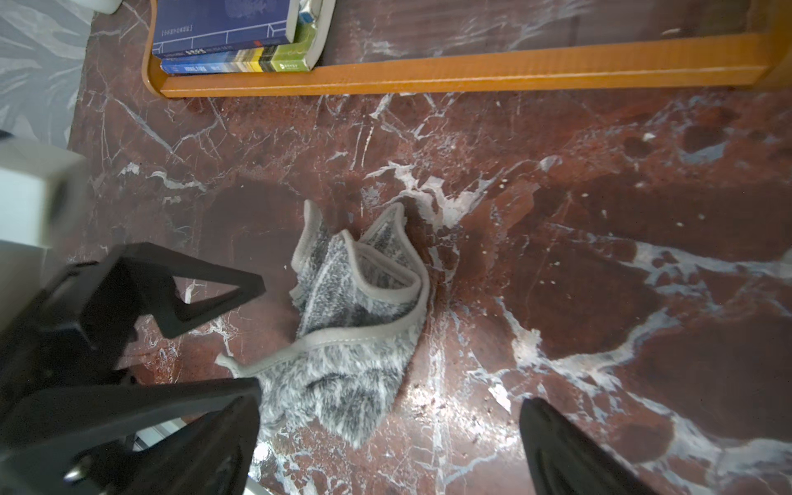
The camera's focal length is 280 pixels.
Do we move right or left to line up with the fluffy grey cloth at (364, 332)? Left.
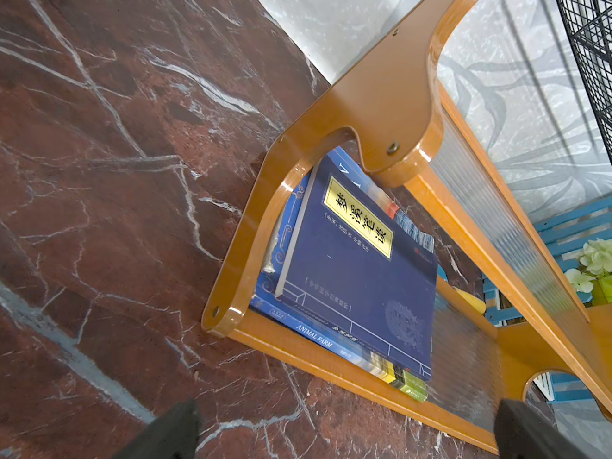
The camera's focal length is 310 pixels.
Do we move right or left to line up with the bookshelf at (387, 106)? Right.
